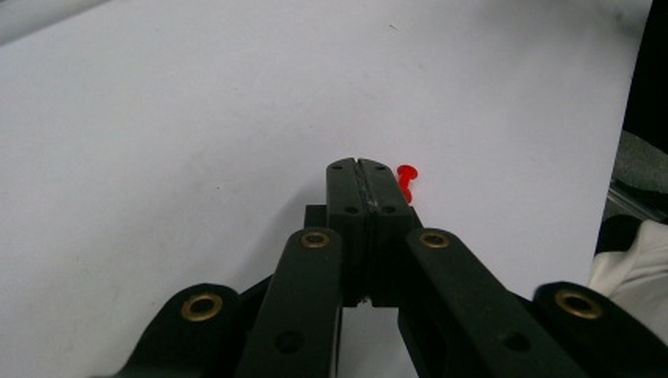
Query: I'd like the distance from the camera to the red pushpin at (408, 180). Answer in m. Just the number.
Result: 0.123
Query: How far does the camera sit from the spot at pixel (122, 203)? Answer in m. Just the number.
Result: 0.100
Query: Could you check if the spot at pixel (90, 185) is closer to the camera than 0.2m? Answer yes or no.
Result: yes
Query: Say the depth of the spot at pixel (371, 334). Answer in m. Just the number.
Result: 0.097
Query: what is distance of the spot at pixel (561, 178) to the camera
Answer in m. Just the number.
Result: 0.145
Query: Report the depth value at the spot at pixel (612, 52). Answer in m. Just the number.
Result: 0.205
Query: Checking: how far is the spot at pixel (405, 43) from my camera right now? Answer in m. Just the number.
Result: 0.167
Query: Estimate the distance between the camera and the spot at pixel (46, 260). Answer in m. Just the number.
Result: 0.089
